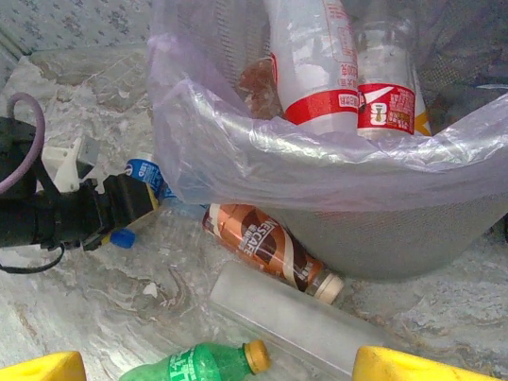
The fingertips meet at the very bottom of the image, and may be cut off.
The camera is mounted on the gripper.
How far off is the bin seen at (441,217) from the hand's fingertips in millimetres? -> 192 mm
